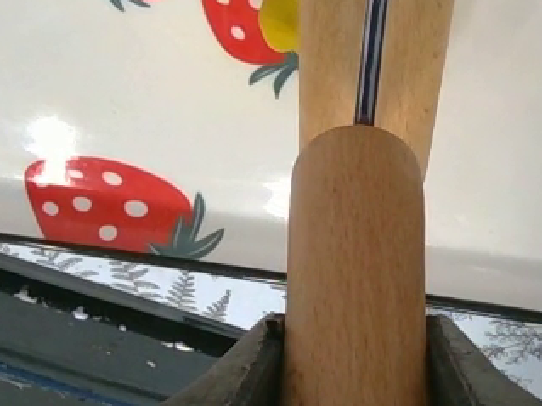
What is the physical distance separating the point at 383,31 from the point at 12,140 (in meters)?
0.19

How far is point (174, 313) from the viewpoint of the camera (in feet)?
1.15

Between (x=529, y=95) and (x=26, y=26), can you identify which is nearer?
(x=529, y=95)

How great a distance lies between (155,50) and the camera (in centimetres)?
26.4

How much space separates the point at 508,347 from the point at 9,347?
0.815 feet

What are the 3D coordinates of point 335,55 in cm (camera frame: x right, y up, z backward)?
(1.6, 3.5, -17.8)

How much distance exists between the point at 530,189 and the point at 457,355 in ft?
0.57

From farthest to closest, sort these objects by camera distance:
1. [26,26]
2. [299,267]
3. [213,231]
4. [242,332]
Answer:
[242,332] → [213,231] → [26,26] → [299,267]

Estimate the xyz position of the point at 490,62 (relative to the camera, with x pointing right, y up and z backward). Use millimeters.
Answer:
(74, 47, -241)

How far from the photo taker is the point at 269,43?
0.25 meters

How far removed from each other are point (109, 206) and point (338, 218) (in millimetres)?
191

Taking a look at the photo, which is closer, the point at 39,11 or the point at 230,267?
the point at 39,11

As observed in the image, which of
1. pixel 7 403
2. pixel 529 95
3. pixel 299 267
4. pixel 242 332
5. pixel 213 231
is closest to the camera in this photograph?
pixel 299 267

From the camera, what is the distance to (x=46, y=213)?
323mm

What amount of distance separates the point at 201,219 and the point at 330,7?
15.2 centimetres

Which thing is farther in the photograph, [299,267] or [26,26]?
[26,26]

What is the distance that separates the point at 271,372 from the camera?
12.1cm

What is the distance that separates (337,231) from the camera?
0.447 ft

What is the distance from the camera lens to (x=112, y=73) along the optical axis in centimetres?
27.4

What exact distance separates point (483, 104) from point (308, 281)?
146mm

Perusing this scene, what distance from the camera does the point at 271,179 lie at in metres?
0.29

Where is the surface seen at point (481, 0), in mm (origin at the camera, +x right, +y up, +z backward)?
(67, 64, -229)

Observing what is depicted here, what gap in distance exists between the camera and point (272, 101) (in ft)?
0.88
